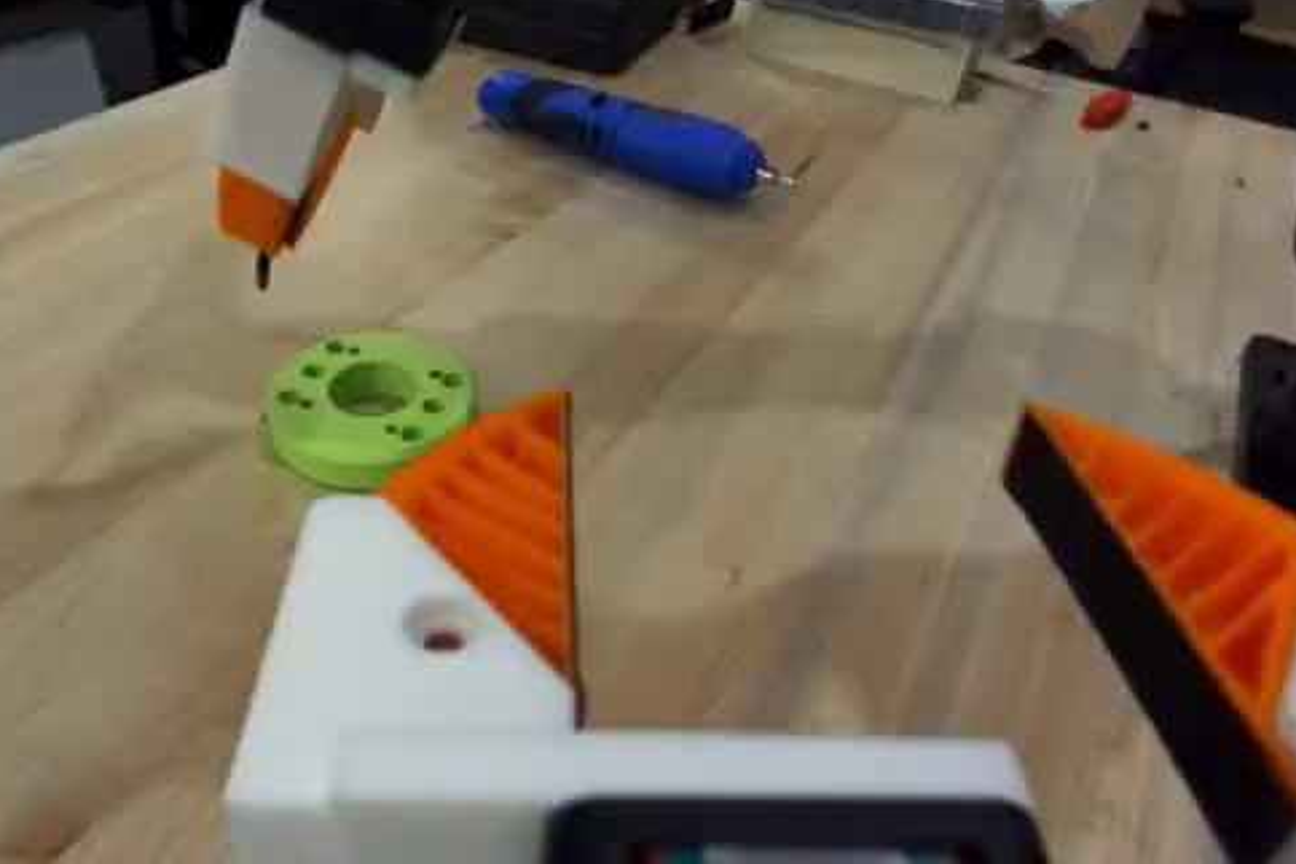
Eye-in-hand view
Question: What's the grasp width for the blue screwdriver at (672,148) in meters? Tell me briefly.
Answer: Just about 0.044 meters.

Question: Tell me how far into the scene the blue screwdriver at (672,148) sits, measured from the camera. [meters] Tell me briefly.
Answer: Roughly 0.612 meters from the viewpoint.

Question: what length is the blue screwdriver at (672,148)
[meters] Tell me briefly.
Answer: It measures roughly 0.223 meters.

